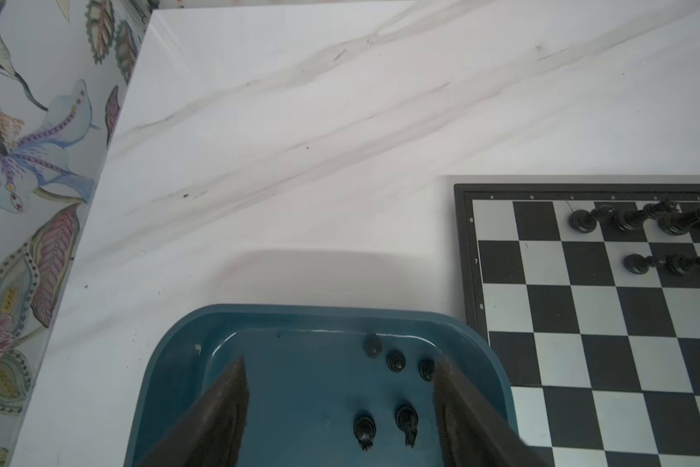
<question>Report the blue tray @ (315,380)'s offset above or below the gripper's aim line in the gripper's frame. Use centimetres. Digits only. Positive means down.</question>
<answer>+13.9</answer>
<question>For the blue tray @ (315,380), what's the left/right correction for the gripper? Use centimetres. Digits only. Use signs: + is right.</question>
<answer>-1.9</answer>
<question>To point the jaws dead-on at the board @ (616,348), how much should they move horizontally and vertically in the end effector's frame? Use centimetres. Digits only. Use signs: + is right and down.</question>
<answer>+21.8, +9.6</answer>
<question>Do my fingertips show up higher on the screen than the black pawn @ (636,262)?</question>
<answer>Nope</answer>
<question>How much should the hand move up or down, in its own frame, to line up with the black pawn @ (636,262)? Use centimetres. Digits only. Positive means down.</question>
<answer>+4.7</answer>
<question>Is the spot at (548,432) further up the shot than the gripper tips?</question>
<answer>Nope</answer>
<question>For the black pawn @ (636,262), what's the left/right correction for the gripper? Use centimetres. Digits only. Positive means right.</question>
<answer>+24.5</answer>
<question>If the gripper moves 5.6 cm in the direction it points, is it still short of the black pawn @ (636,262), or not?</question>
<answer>Yep</answer>
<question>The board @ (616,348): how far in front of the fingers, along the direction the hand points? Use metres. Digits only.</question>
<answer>0.088</answer>
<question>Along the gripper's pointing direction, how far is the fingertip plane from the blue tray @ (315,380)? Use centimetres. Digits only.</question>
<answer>9.5</answer>
